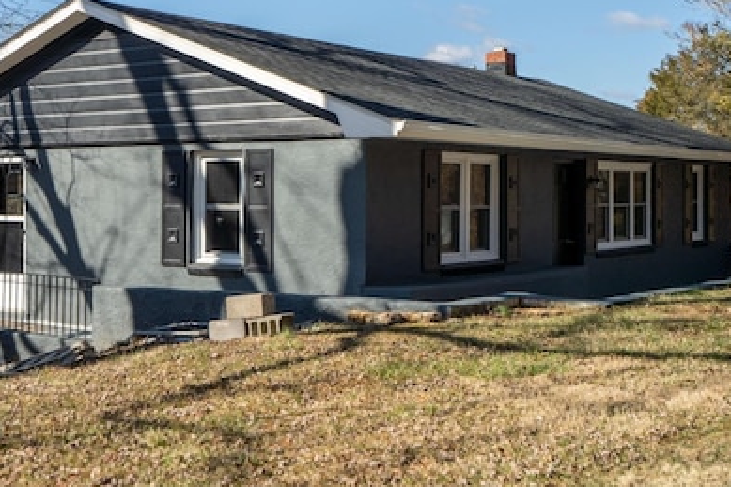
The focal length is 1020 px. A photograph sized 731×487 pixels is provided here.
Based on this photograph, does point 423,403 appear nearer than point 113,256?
Yes

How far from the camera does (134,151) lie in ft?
47.1

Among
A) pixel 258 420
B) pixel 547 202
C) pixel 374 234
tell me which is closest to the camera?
pixel 258 420

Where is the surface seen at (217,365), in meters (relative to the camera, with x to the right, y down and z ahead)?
(-1.40, 1.15, 9.64)

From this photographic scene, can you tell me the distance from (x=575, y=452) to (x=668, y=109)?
121ft

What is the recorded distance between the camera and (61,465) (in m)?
6.53

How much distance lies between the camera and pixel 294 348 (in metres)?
10.2

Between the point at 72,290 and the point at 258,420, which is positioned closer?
the point at 258,420

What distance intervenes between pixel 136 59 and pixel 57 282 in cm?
352

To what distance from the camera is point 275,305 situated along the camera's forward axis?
12.0 metres

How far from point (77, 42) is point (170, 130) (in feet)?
7.34

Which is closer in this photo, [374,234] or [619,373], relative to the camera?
[619,373]

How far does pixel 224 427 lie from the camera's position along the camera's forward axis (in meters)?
7.32

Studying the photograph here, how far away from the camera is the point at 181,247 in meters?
13.8

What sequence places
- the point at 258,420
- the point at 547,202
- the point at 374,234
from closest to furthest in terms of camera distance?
the point at 258,420
the point at 374,234
the point at 547,202

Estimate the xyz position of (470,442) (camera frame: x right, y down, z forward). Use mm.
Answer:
(690, 1309, 6843)

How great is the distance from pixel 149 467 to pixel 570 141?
951 cm

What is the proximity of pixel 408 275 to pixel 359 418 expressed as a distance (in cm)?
593

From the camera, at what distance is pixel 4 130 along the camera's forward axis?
15513 mm

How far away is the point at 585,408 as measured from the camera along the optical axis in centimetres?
761

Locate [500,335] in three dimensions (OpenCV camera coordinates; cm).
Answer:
(140, 95, 1071)

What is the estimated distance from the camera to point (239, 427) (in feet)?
24.0

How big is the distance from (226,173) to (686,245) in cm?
1052
